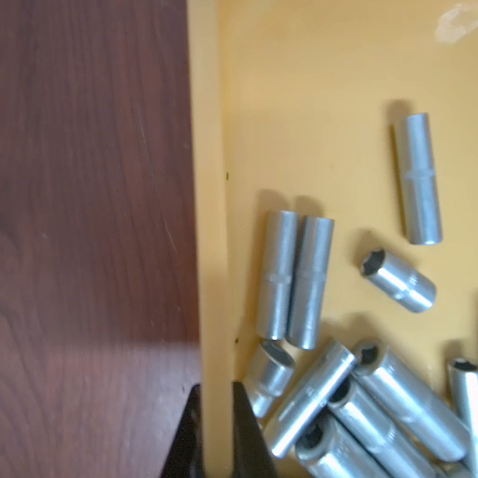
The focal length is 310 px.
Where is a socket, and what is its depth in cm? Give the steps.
Position in the image: (401, 391)
Edge pixels: (399, 421), (430, 389)
Size in the image = sqrt((430 - 399)^2 + (421 - 389)^2) = 45 px
Real size: about 1.7 cm
Distance = focal length * real size / size in the image = 310 * 1.7 / 45 = 11.7 cm
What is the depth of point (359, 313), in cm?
12.9
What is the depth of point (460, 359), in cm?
13.1
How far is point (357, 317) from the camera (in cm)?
12.9
